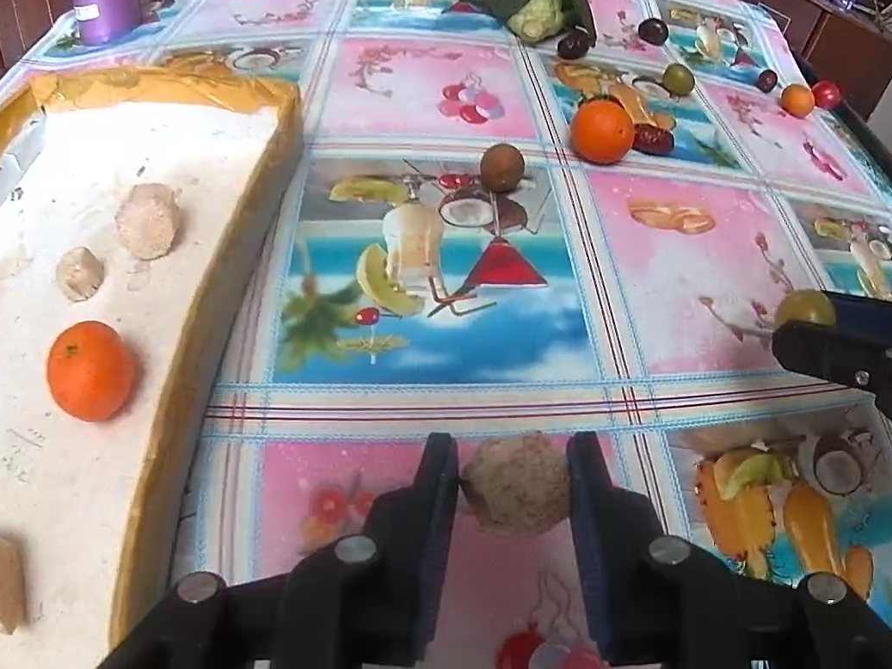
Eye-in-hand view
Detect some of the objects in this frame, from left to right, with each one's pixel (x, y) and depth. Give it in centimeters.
brown round nut: [148, 221]; 18.1 cm
red cherry tomato: [330, 505]; 15.4 cm
dark dried fruit: [502, 166]; 24.2 cm
dark dried fruit: [576, 43]; 36.1 cm
dark dried fruit: [649, 138]; 29.5 cm
dark dried fruit: [653, 31]; 41.8 cm
red cherry tomato: [827, 95]; 43.0 cm

